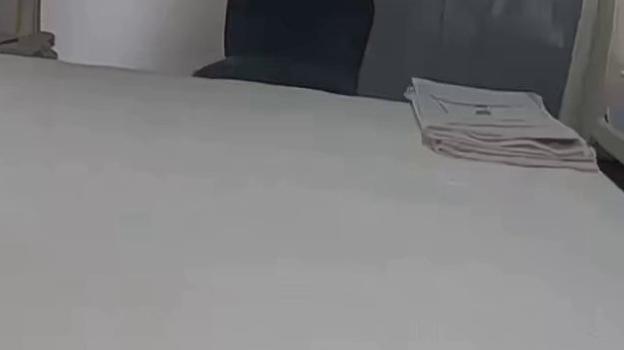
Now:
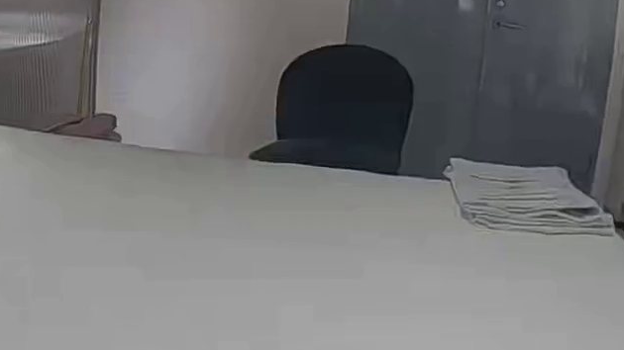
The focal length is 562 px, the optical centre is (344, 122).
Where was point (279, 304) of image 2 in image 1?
[197, 246]
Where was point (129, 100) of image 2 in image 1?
[69, 15]
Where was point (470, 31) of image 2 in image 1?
out of view
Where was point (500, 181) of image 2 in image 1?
[468, 105]
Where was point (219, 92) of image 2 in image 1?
[169, 11]
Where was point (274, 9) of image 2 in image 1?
out of view
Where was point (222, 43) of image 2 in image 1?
out of view
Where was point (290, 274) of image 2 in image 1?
[215, 208]
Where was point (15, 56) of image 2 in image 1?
out of view
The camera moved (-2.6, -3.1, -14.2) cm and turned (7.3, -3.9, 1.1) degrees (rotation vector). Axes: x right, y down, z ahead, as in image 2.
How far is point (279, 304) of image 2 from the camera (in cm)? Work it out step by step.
In image 1: (197, 246)
Lens distortion: too large to triangulate
Depth ≈ 66.7 cm
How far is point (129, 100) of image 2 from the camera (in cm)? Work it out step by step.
In image 1: (69, 15)
Lens distortion: too large to triangulate
Depth ≈ 286.9 cm
